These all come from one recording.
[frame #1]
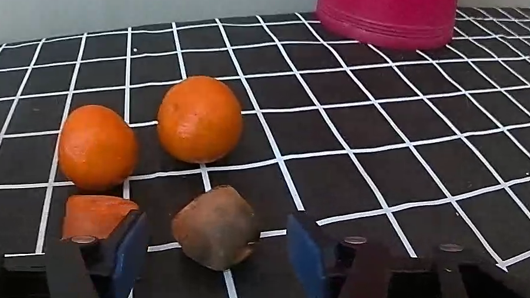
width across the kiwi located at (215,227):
3 cm
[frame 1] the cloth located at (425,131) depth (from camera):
24 cm
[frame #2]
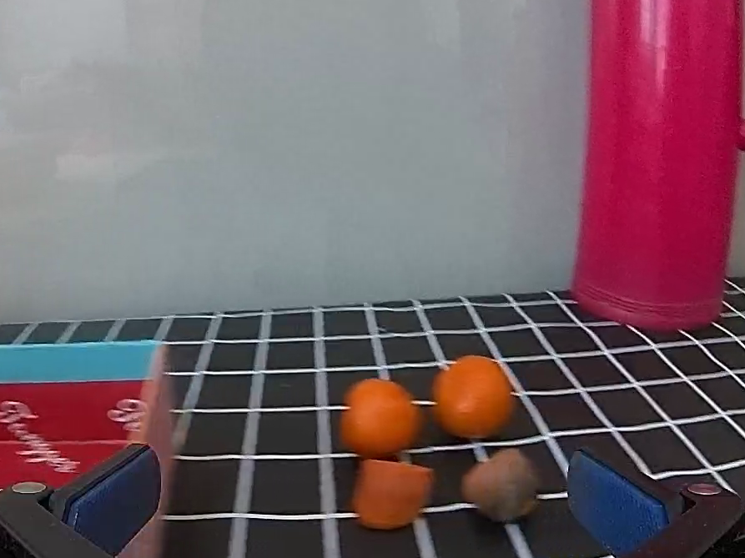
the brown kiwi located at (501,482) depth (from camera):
25 cm
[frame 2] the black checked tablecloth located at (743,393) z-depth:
35 cm
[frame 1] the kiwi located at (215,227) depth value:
15 cm
